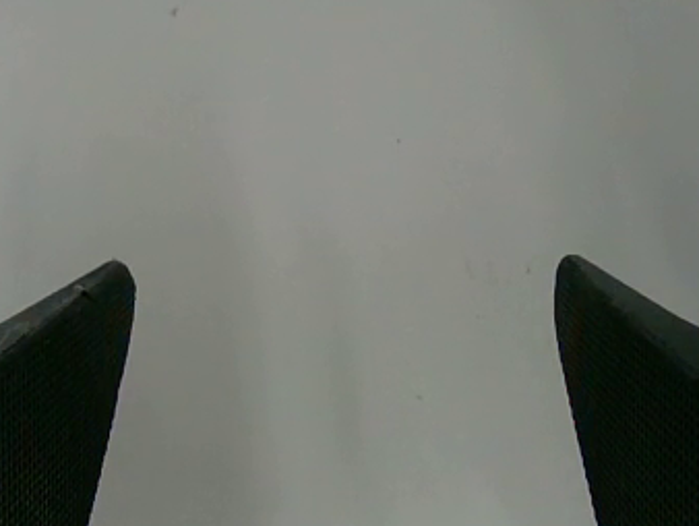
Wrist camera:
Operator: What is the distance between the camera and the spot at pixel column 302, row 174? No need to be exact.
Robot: 41 cm
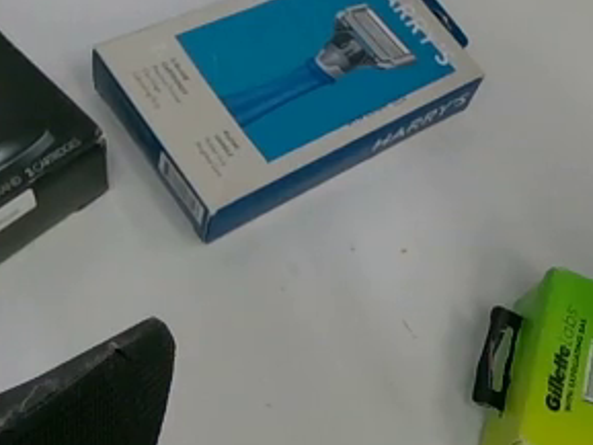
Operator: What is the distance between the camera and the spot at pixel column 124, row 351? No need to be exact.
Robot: 13 cm
